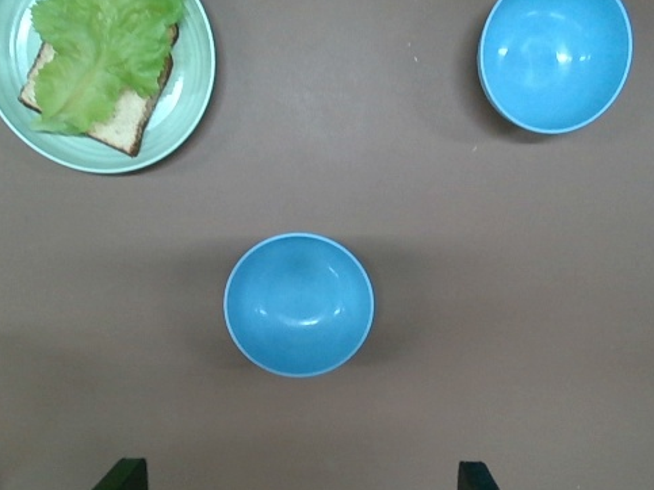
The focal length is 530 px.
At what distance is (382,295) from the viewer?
523 millimetres

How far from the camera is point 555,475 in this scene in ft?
1.843

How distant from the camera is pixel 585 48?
47.7cm

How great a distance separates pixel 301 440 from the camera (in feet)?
1.784

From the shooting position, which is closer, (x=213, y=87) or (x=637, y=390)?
(x=213, y=87)

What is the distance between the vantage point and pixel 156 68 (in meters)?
0.457

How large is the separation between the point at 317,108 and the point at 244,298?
0.619 ft

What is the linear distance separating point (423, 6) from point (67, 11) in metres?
0.306

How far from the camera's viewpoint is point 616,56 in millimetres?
458

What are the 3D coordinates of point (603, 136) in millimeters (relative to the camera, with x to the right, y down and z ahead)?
(269, -106, 508)

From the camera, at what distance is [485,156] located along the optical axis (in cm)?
50.7

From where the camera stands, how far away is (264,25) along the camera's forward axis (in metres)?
0.483

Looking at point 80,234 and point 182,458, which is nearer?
point 80,234

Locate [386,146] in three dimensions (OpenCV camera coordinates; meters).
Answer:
(0.057, -0.092, 0.502)

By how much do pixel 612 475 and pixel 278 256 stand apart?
448mm

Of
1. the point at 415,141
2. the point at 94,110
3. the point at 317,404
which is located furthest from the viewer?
the point at 317,404

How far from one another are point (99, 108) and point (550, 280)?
1.494 ft

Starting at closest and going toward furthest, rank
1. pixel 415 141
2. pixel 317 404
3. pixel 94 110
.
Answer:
pixel 94 110 < pixel 415 141 < pixel 317 404

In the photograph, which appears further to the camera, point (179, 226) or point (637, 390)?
point (637, 390)

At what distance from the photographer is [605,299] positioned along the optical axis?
20.99 inches

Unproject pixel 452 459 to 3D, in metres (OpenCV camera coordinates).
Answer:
(0.137, 0.233, 0.554)

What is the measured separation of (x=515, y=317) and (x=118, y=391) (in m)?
0.412

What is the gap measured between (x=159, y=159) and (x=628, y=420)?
55.6 cm
